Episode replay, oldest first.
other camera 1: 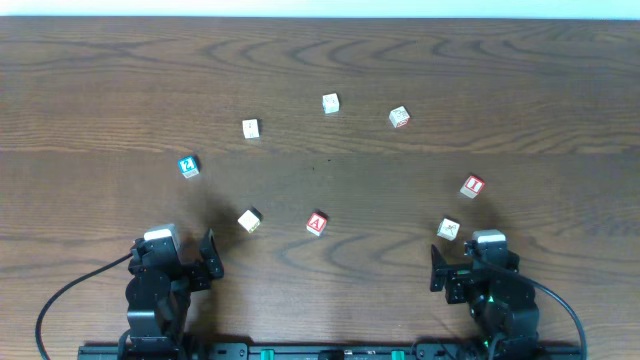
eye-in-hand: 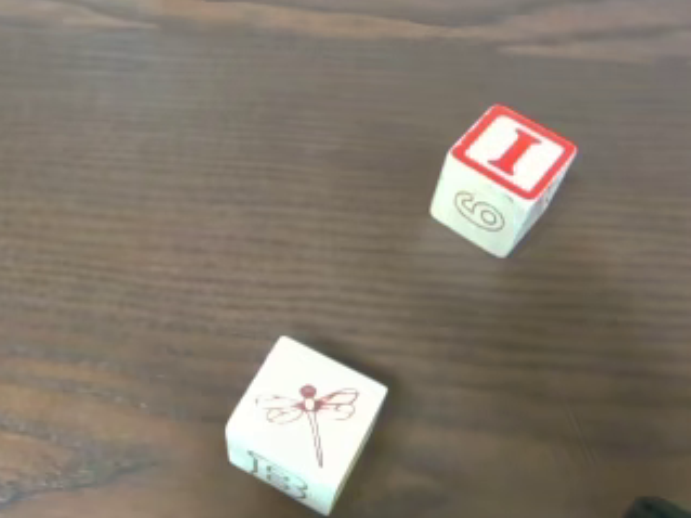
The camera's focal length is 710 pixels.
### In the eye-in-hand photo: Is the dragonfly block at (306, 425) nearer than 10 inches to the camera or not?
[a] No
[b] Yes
[b]

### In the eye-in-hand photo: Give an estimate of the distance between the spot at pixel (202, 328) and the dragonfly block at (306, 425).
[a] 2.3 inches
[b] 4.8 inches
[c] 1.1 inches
[a]

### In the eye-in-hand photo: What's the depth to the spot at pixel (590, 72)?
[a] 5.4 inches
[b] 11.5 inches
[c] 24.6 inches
[b]

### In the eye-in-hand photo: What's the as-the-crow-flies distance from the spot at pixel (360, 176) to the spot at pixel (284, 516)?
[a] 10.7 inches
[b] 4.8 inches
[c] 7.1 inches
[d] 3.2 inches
[b]

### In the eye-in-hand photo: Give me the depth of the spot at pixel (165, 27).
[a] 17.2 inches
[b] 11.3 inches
[b]

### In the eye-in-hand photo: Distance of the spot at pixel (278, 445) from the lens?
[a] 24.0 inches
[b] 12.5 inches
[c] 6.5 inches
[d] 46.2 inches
[c]

